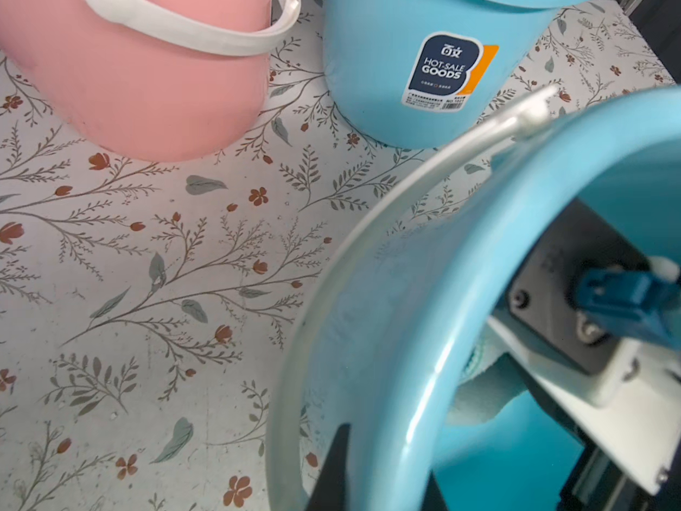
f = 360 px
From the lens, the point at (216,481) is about 24 cm away.
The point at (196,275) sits 29 cm from the camera.
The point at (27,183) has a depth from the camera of 30 cm.
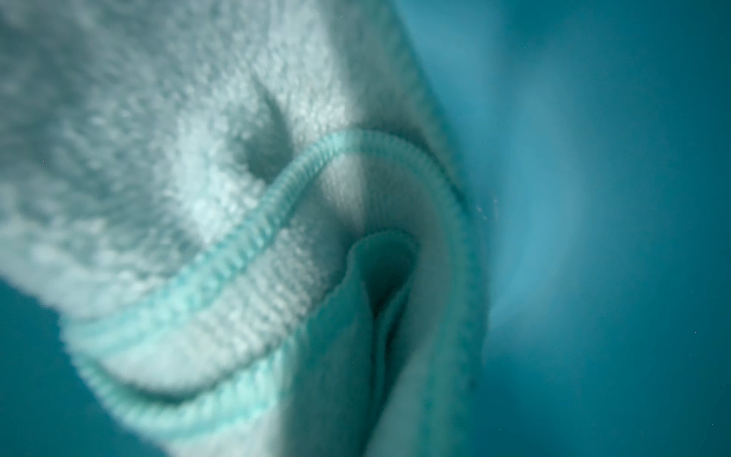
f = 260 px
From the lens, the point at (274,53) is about 5 cm away.
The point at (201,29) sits 5 cm from the camera.
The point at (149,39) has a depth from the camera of 5 cm.
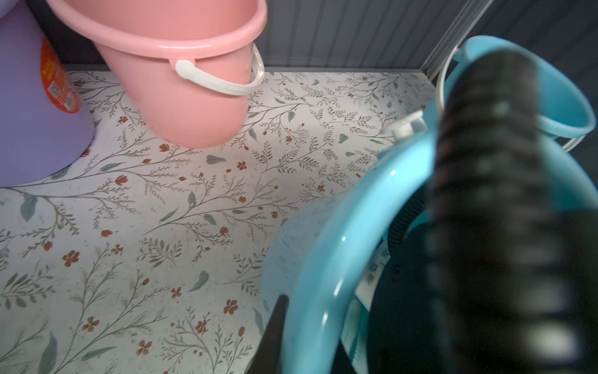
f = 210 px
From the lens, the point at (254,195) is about 34 cm away.
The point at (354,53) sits 57 cm from the camera.
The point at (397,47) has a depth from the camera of 60 cm.
